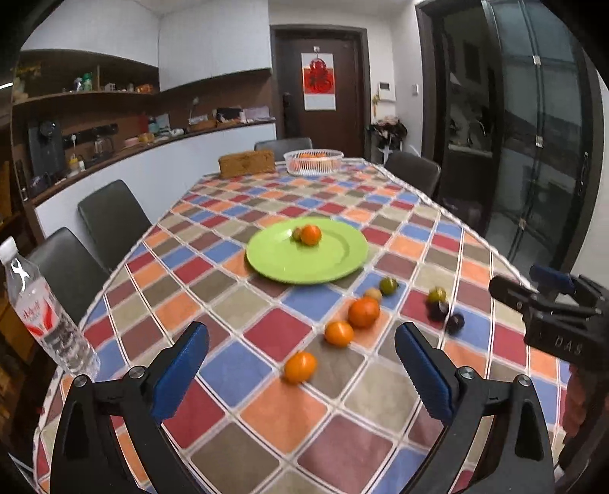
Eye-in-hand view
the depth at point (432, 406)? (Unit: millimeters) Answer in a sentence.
The camera sees point (432, 406) at a depth of 63 mm.
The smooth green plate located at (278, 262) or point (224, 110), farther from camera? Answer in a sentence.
From the camera's viewpoint, the farther of the smooth green plate located at (278, 262) and point (224, 110) is point (224, 110).
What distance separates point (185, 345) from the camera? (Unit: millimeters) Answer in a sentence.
The scene depth at point (185, 345) is 86 mm.
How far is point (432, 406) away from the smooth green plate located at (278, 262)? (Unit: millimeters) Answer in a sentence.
A string stretched from point (432, 406) to the smooth green plate located at (278, 262) would measure 358 mm.
